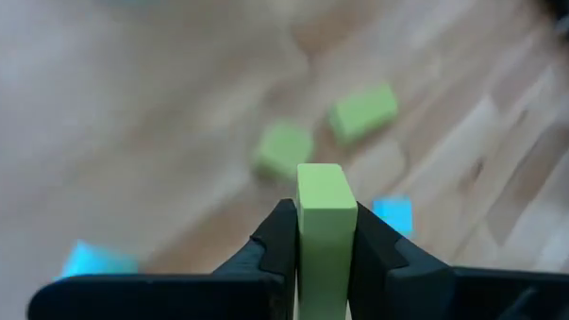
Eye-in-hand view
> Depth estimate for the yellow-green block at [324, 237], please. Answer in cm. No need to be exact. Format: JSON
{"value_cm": 8}
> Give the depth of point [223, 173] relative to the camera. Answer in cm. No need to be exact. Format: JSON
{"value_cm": 22}
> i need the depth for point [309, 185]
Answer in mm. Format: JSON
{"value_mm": 92}
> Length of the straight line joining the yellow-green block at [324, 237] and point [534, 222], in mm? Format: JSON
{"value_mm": 379}
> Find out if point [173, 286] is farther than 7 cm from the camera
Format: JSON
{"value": false}
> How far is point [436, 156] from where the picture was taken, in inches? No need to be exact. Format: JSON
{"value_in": 12}
